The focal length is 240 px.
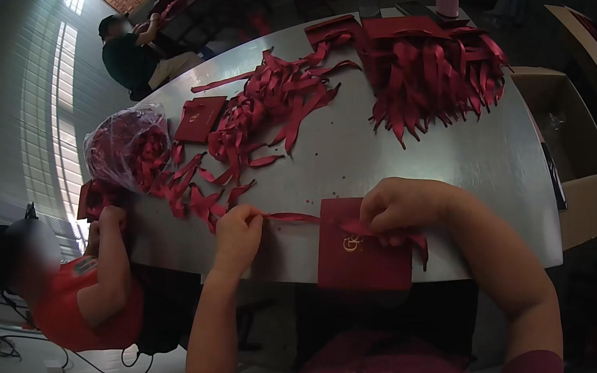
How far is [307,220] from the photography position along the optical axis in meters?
0.396

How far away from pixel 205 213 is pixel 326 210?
10.53 inches

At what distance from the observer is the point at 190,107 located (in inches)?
24.07

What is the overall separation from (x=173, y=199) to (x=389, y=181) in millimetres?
486

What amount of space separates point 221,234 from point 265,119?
285 mm

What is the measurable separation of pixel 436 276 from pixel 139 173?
0.763 m

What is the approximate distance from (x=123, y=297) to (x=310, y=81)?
2.081 feet

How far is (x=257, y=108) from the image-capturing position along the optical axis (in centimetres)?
48.4

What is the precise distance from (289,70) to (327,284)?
45.2 centimetres

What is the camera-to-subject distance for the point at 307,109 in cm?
47.7

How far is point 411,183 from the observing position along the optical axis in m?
0.262

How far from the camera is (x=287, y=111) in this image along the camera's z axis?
492mm

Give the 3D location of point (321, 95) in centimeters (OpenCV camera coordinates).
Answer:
(4.6, -18.6, 46.6)

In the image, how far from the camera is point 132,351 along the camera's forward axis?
1.685 ft

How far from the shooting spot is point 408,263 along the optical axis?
12.24 inches

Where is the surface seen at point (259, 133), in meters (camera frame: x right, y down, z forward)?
(-0.086, -0.118, 0.524)

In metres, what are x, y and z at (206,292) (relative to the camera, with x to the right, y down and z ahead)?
(-0.139, 0.153, 0.317)

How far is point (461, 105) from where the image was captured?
1.146 feet
